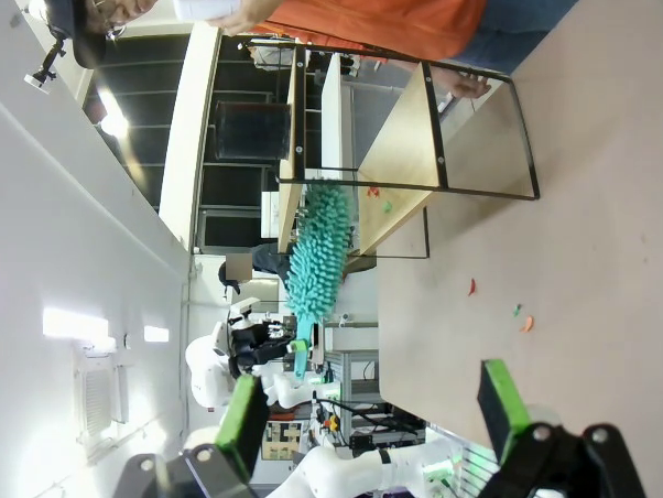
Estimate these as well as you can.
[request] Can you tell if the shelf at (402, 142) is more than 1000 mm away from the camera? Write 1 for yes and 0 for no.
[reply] 0
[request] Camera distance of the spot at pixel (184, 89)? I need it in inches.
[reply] Estimated at 219.4 in.
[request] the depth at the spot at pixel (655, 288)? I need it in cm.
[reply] It's roughly 30.6 cm from the lens.
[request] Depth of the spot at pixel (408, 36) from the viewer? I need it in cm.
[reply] 69.7 cm or so.
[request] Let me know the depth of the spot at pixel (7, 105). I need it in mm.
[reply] Looks like 1646 mm.
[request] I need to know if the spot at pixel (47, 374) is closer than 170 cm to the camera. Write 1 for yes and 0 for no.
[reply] 0
